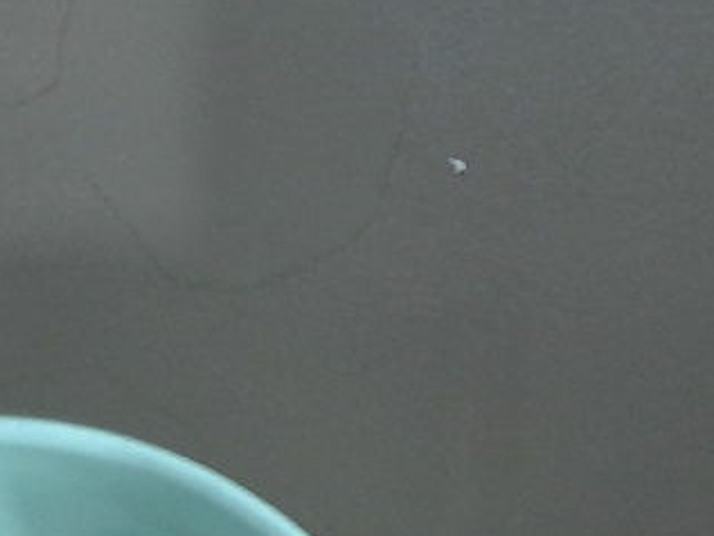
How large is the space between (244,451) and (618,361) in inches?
2.61

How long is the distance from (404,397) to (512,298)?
25 millimetres

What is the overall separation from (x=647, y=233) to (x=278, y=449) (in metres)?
0.074

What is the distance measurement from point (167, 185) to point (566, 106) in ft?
0.231

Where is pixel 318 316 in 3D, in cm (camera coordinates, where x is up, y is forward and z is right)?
(-0.8, 18.0, -0.7)

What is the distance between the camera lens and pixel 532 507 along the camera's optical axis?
0.179 metres

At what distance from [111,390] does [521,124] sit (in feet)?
0.278

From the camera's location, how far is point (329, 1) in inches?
7.08

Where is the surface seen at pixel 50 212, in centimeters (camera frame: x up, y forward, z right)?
(1.0, 18.2, -5.4)

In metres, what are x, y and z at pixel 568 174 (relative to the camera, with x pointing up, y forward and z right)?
(0.016, 0.179, 0.036)

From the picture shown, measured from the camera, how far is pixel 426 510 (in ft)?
0.590

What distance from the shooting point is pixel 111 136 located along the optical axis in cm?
18.1

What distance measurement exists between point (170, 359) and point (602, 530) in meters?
0.080

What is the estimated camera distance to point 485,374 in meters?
0.179

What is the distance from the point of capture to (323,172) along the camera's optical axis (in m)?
0.180

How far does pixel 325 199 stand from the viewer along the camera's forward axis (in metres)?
0.180

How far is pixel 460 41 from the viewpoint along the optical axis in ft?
0.587

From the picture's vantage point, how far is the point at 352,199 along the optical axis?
180 mm
